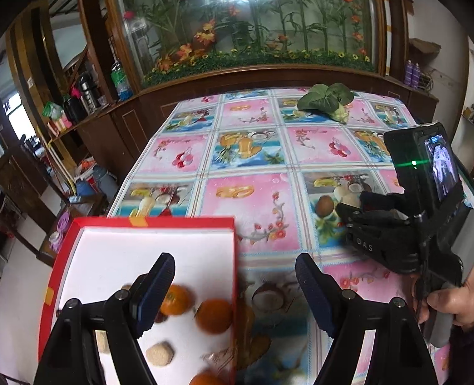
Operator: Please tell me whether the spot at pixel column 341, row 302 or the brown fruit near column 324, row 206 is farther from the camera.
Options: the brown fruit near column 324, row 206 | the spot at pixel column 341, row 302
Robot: the brown fruit near column 324, row 206
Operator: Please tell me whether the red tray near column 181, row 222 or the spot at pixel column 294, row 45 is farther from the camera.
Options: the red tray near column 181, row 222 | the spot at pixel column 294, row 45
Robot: the spot at pixel column 294, row 45
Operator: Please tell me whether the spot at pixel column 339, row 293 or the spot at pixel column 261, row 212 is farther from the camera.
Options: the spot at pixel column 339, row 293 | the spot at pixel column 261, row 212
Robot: the spot at pixel column 261, row 212
